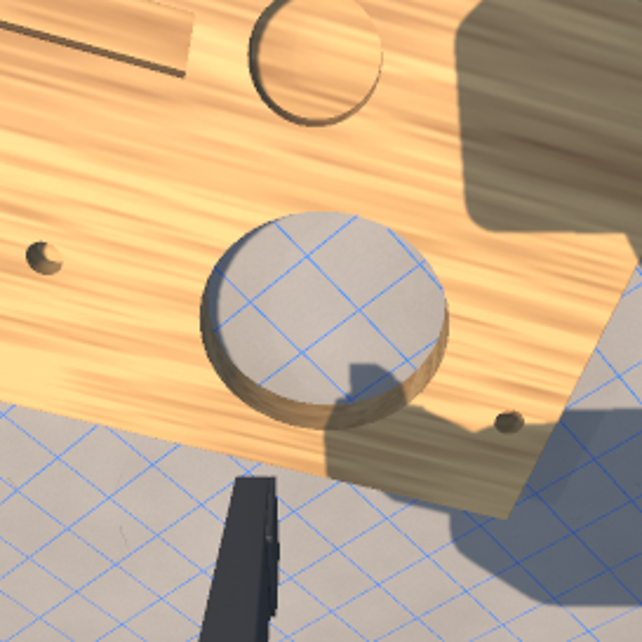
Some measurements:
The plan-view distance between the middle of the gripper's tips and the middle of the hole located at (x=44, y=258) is 0.089 m.
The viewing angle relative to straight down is 29 degrees.
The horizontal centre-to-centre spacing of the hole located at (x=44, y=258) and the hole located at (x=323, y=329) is 0.061 m.
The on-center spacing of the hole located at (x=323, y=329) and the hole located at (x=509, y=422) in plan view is 0.049 m.
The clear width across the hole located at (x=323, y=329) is 0.054 m.
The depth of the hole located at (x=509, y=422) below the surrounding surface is 0.008 m.
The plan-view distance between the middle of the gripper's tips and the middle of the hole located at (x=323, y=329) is 0.029 m.
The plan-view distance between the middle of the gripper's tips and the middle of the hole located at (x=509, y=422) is 0.027 m.
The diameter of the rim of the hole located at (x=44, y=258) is 0.008 m.
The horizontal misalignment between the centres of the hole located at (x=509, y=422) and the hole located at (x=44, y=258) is 0.109 m.
